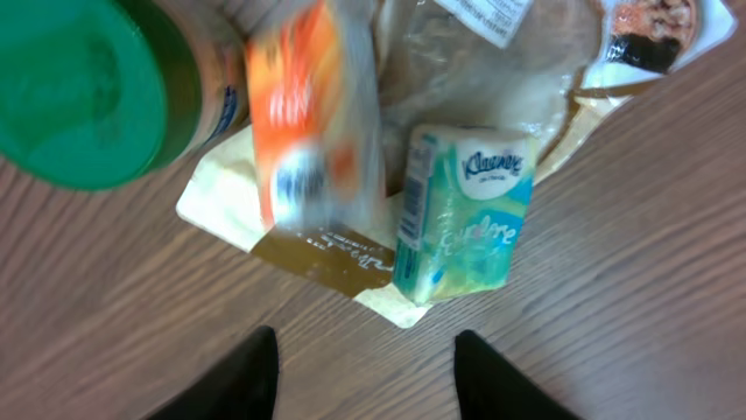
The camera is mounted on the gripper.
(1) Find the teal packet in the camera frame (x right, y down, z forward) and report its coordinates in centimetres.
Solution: (3.8, -1.7, 14.3)
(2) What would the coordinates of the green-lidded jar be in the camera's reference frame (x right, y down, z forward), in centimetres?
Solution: (-7.3, -3.7, 11.0)
